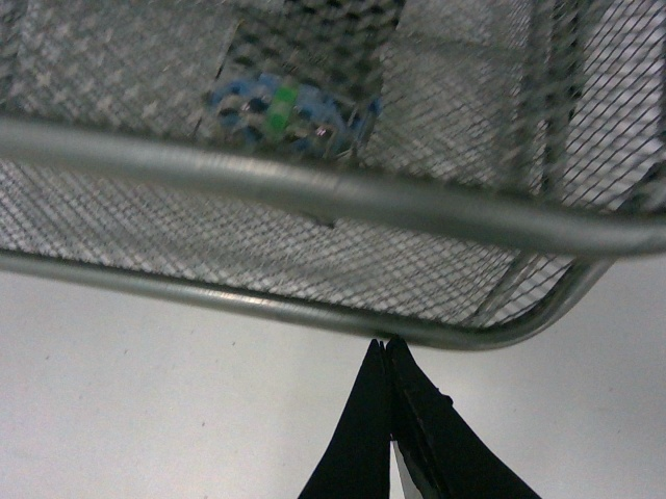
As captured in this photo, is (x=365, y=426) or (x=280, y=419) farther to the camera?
(x=280, y=419)

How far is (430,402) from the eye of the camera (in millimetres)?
75

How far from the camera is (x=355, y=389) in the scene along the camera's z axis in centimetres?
8.0

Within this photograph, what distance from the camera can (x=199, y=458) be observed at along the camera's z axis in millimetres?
197

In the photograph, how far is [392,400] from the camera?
86 millimetres

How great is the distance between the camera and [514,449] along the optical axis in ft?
0.624

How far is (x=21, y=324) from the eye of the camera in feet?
0.697

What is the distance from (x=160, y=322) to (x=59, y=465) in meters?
0.083

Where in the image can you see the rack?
(313,187)

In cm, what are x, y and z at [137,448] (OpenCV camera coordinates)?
(-9.5, 9.4, 19.9)

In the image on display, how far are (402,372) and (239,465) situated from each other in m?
0.147

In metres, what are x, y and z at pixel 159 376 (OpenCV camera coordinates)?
(-0.086, 0.061, 0.204)

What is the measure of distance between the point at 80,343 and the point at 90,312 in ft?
0.053

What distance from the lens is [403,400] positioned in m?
0.079

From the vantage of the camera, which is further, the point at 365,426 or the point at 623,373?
the point at 623,373

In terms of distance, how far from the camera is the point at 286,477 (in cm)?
19.3

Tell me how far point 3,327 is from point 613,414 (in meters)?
0.305

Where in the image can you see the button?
(286, 109)
